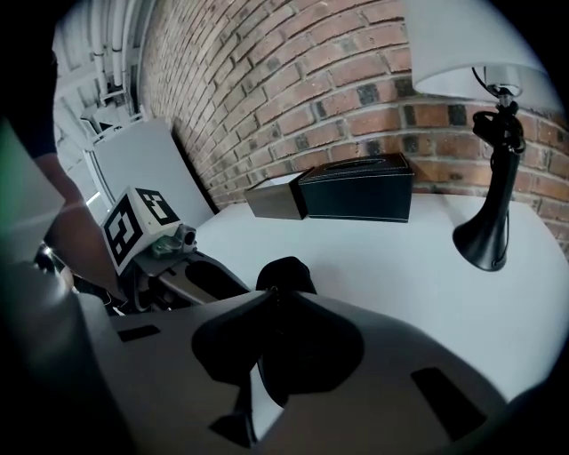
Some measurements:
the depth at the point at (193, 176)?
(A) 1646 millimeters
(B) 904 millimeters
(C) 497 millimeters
(B) 904 millimeters
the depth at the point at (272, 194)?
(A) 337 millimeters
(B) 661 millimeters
(A) 337 millimeters
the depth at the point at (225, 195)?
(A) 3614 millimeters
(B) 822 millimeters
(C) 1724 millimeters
(B) 822 millimeters
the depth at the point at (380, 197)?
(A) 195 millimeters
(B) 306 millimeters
(A) 195 millimeters
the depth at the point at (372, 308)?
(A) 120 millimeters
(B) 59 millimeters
(A) 120 millimeters
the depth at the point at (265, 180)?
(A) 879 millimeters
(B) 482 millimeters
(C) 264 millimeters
(B) 482 millimeters
